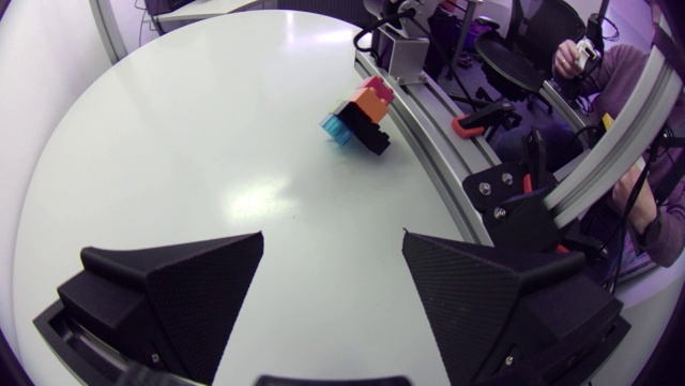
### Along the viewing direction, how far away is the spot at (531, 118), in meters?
1.45 m.

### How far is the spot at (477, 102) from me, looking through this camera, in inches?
51 in.

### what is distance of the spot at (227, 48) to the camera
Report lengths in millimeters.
451 mm.

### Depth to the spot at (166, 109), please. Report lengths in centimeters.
33 cm.

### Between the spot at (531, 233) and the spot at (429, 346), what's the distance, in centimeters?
13 cm.

